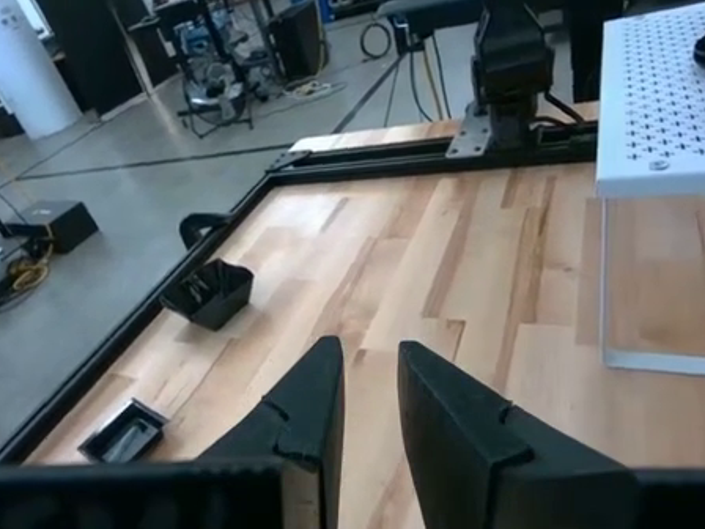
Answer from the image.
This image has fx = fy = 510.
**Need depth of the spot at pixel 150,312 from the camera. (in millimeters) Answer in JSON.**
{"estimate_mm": 587}

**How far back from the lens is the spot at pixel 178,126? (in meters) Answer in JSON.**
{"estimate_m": 4.589}

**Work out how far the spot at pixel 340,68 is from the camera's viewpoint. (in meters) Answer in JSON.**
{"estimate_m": 4.613}

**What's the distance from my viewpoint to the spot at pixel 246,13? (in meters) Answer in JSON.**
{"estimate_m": 4.369}

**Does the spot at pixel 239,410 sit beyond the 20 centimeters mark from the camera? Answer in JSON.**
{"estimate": true}

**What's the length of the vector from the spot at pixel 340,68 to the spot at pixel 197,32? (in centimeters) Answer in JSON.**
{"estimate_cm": 126.8}

